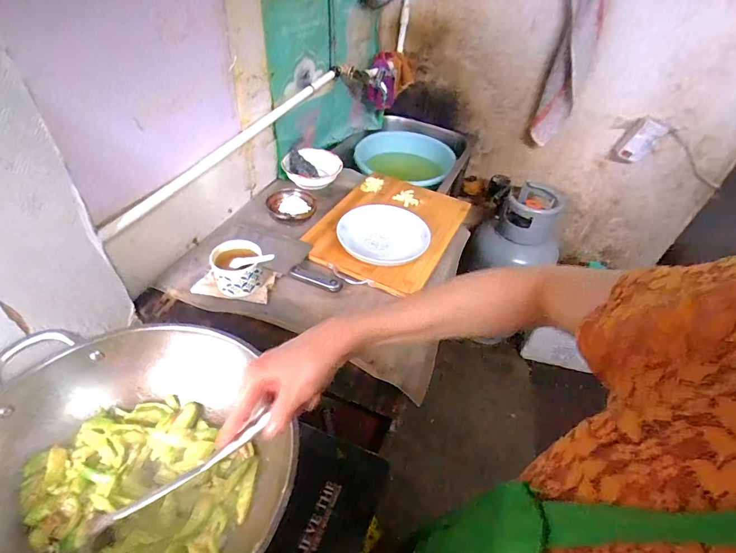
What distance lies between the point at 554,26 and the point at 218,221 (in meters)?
1.427

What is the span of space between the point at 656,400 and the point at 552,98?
1259 mm

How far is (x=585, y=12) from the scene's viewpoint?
1188 millimetres

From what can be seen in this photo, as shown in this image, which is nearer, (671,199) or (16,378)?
(16,378)

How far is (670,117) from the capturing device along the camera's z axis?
1206mm

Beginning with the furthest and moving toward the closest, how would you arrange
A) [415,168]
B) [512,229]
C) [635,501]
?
[415,168]
[512,229]
[635,501]

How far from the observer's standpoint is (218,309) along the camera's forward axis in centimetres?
70.3

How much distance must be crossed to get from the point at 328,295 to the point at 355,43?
802 mm

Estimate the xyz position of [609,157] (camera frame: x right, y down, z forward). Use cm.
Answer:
(82.0, -40.3, 134.3)

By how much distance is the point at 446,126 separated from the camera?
139.9cm

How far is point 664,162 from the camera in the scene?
1305 mm

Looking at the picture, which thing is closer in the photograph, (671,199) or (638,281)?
(638,281)

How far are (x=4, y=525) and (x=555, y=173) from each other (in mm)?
1581

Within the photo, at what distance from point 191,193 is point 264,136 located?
225 millimetres

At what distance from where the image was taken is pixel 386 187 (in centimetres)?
100.5

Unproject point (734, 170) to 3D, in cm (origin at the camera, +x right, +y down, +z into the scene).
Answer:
(119.6, -34.6, 129.5)

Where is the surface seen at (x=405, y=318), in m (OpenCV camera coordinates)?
(0.034, 0.039, 0.363)

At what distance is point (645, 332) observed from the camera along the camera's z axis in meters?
0.238

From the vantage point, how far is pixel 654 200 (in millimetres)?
1388

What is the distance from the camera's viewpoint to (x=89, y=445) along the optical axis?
1.570 ft

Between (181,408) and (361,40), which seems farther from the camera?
(361,40)

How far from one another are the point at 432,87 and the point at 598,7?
531 millimetres

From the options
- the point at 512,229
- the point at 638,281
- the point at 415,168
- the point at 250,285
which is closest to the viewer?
the point at 638,281
